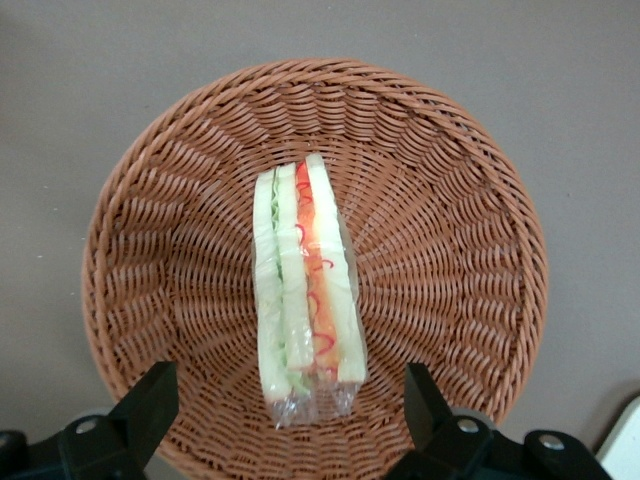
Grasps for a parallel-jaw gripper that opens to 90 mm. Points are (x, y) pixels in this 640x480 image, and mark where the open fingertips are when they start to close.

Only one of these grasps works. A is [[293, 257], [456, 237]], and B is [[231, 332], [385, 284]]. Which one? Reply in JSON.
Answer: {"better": "B", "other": "finger_hits_object"}

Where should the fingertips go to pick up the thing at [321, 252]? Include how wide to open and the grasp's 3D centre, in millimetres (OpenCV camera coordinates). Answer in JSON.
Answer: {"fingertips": [[226, 324], [390, 292]], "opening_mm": 86, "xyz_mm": [-8, 33, 200]}

